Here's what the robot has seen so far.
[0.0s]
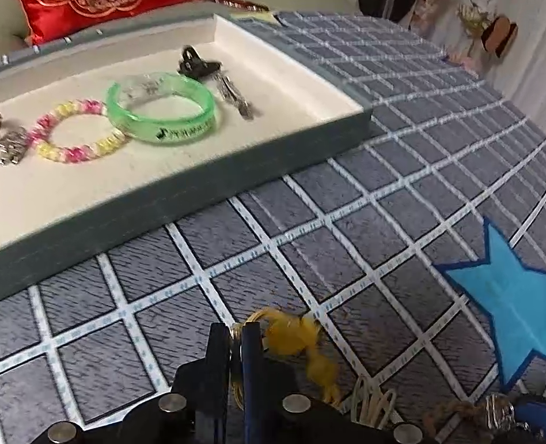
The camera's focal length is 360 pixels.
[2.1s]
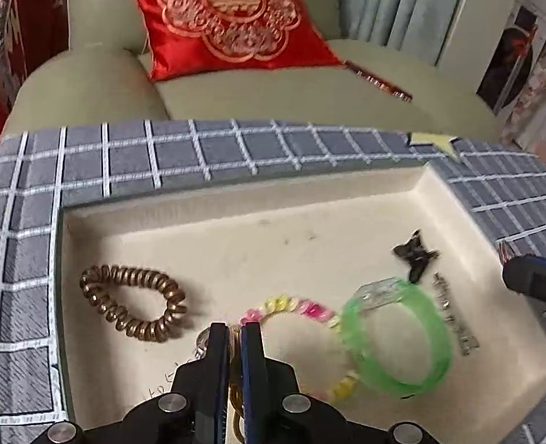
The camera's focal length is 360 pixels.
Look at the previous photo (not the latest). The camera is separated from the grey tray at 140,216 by 16.2 cm.
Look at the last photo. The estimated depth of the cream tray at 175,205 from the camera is 21.6 cm.
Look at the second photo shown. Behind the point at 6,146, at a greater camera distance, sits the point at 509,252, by 4.3 cm.
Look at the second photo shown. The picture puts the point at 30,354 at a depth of 15.0 cm.
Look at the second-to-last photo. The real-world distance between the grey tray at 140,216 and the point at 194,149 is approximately 7.3 cm.
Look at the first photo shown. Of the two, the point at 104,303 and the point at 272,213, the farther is the point at 272,213.
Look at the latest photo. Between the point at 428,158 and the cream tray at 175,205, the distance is 29.0 cm.
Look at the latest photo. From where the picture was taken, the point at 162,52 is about 60.6 cm away.
